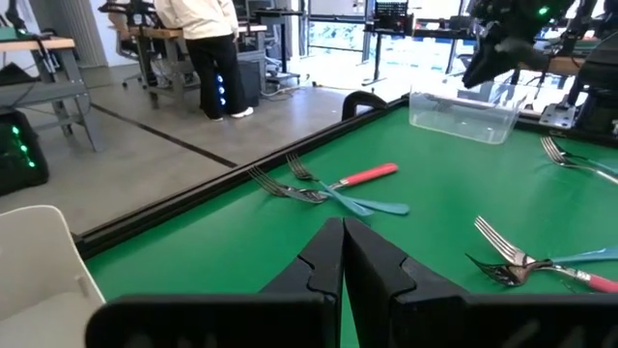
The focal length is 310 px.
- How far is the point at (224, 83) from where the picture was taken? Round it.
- 335 cm
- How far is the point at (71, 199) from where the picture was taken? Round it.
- 198 cm
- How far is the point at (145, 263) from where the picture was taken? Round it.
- 29 cm
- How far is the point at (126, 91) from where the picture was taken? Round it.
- 439 cm
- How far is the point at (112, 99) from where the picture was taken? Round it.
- 407 cm
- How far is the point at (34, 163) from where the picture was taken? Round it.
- 214 cm
